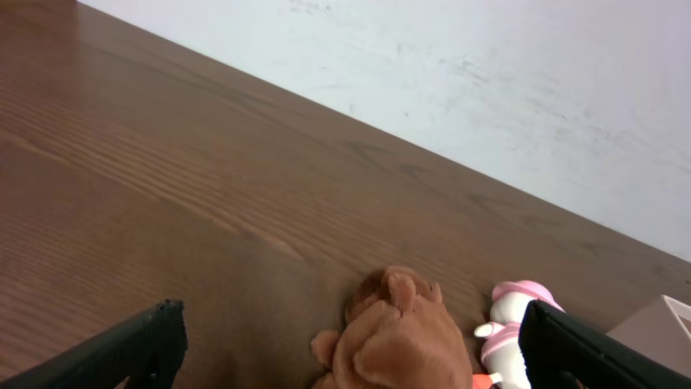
### what depth is the pale wall at (487,88) at
Give it in inches. Digits only.
21.2

### Say how much deeper the duck at (507,323) sits than the plush at (400,335). Give it in inches. Digits only.
4.5

### From the camera's point of view, how much farther is the spot at pixel (587,224) than the spot at pixel (362,348) in inches? Digits only.
16.8

### Going by depth from the camera, is the spot at pixel (546,235) the nearer one relative to the spot at pixel (408,214)?
No

### how far away is the pale wall at (487,88) from the plush at (400,335)
Give it in inches. Digits only.
18.4

